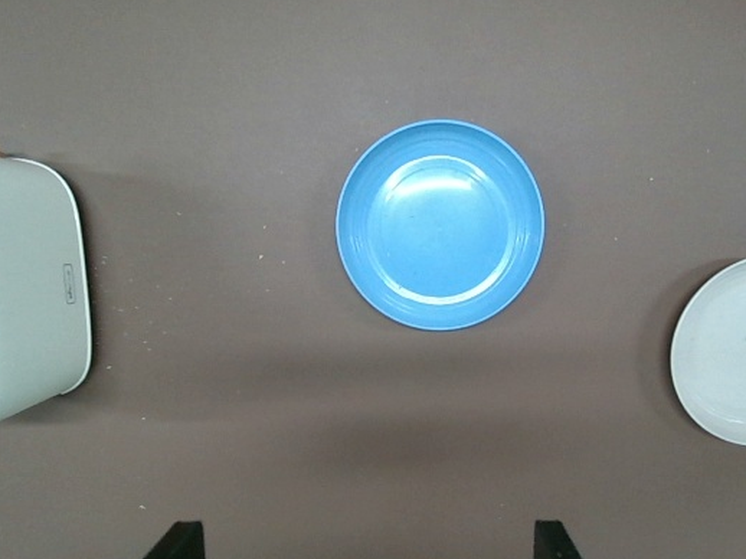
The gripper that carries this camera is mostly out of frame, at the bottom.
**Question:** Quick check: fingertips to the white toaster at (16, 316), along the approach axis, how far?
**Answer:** About 0.288 m.

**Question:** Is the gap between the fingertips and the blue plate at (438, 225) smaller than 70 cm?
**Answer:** Yes

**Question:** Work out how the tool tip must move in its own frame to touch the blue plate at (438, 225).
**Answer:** The gripper should go 0.041 m right, 0.122 m up and 0.396 m forward.

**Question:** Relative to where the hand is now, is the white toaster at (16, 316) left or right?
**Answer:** Left, I think.

